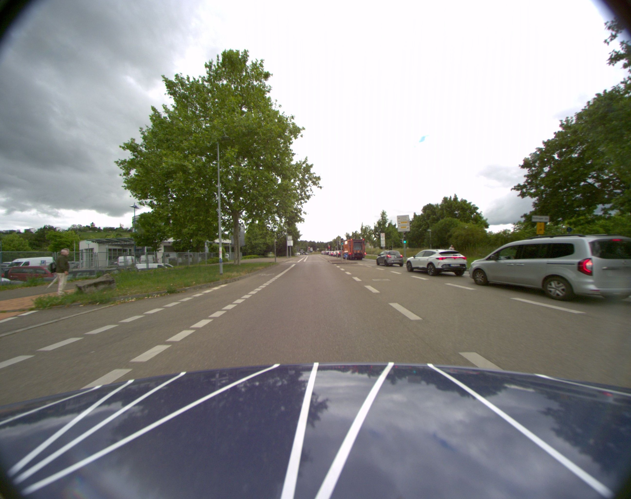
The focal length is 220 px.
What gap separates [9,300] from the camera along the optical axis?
8.07 m

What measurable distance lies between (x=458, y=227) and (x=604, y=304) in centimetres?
2482

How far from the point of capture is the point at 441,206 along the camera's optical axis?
3794 centimetres

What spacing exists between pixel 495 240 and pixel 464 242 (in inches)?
114

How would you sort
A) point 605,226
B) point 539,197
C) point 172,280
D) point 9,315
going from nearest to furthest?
point 9,315, point 172,280, point 539,197, point 605,226

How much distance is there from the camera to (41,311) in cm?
643

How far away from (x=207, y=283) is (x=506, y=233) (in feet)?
96.9

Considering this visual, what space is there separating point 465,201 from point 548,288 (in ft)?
112

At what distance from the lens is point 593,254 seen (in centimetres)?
567

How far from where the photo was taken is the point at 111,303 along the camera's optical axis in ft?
23.6

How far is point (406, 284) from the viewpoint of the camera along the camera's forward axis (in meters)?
10.5

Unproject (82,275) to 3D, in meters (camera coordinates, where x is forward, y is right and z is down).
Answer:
(13.79, -14.57, 1.45)

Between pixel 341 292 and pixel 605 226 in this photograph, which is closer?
pixel 341 292

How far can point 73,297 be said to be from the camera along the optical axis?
24.5ft

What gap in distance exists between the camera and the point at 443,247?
104 feet

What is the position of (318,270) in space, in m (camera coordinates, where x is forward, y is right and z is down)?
(18.23, 0.15, 1.53)

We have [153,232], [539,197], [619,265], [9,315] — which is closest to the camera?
[619,265]

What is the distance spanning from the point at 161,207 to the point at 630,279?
2118 centimetres

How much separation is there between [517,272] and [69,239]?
1926 inches

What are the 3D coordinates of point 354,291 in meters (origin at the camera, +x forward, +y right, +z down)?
(9.02, 1.54, 1.60)

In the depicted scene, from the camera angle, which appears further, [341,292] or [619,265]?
[341,292]

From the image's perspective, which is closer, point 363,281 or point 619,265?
point 619,265

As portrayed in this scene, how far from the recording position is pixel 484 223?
3243cm
